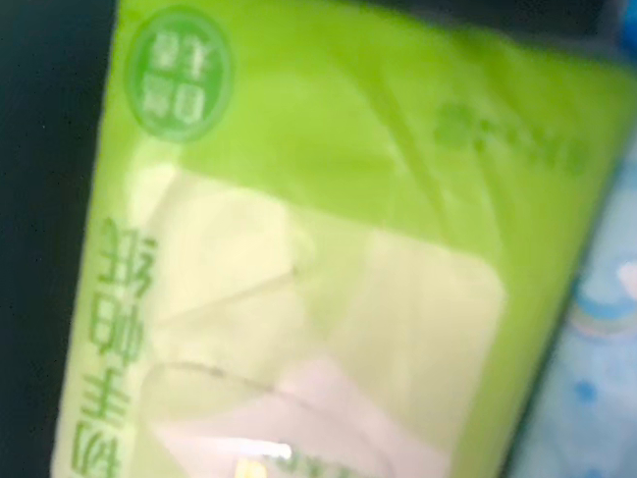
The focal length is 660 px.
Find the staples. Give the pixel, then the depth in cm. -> Not found.
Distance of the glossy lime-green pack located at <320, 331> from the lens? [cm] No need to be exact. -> 7 cm.
